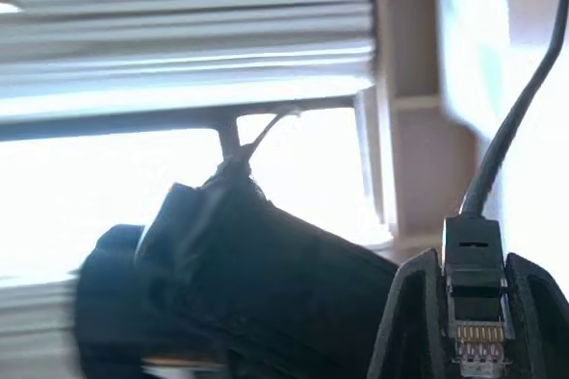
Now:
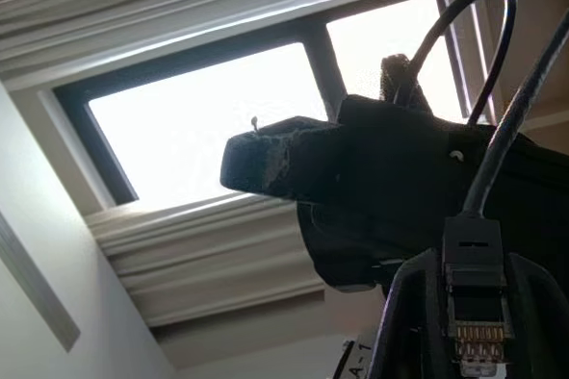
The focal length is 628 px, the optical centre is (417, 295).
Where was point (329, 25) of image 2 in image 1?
[240, 119]
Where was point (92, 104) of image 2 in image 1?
out of view
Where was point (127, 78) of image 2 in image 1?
[18, 133]
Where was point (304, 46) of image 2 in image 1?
[215, 133]
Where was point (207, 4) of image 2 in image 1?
[122, 75]
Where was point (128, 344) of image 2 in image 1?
out of view
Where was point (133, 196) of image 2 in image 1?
out of view
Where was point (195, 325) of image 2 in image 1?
out of view
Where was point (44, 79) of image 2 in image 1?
out of view
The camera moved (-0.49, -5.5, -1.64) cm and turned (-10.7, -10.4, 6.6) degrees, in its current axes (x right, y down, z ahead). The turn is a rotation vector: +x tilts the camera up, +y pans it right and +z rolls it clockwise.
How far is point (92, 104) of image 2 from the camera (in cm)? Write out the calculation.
In image 1: out of view, so can't triangulate
Estimated depth ≈ 256.7 cm
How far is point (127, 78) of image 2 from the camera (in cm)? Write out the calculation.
In image 1: (18, 133)
Lens distortion: small
With the camera's turn undone = (18, 133) rotated by (10.7, 10.4, -6.6) degrees = (124, 63)
Parallax in y = 63 − 78 = -15 px
Pixels from centre = 63 − 295 = -232 px
Depth = (focal length × move down − pixels from centre × move ahead) ÷ parallax = (628 × (-5.5) − (-232) × (-1.64)) ÷ (-15) = (-3454 − 380.48) ÷ (-15) = -3834.48 ÷ (-15) = 255.6 cm
